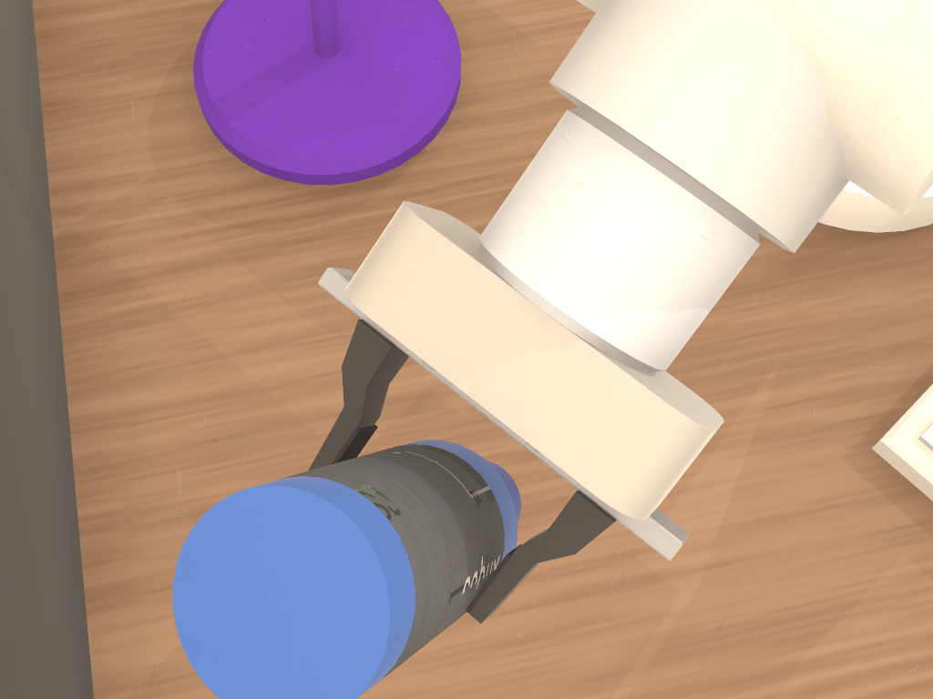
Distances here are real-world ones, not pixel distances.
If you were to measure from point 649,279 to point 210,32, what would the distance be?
303mm

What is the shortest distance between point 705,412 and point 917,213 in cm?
22.0

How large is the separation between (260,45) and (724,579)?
0.968ft

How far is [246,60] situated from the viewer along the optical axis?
0.489m

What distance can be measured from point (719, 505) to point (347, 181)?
0.662 feet

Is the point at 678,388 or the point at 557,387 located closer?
the point at 557,387

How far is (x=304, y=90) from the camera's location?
1.584 ft

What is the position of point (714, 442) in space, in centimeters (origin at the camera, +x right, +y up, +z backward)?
(9.6, -3.6, -43.9)

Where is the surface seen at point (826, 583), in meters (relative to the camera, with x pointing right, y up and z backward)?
(0.133, -0.086, -0.417)

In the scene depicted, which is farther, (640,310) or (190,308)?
(190,308)

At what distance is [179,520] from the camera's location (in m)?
0.426

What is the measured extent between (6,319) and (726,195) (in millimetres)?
257

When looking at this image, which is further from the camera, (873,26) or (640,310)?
(640,310)

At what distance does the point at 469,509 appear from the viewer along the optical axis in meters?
0.296

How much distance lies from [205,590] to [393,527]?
0.043 metres

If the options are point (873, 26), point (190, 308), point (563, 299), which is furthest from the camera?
point (190, 308)

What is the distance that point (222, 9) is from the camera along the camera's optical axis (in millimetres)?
500

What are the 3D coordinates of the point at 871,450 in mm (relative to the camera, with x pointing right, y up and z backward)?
(157, -39, -438)

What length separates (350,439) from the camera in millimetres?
308

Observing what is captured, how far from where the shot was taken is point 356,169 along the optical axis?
472 millimetres

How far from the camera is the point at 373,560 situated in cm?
23.5

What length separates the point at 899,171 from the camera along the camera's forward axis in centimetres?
24.9

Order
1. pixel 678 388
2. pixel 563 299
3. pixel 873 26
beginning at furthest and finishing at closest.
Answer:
pixel 678 388 > pixel 563 299 > pixel 873 26
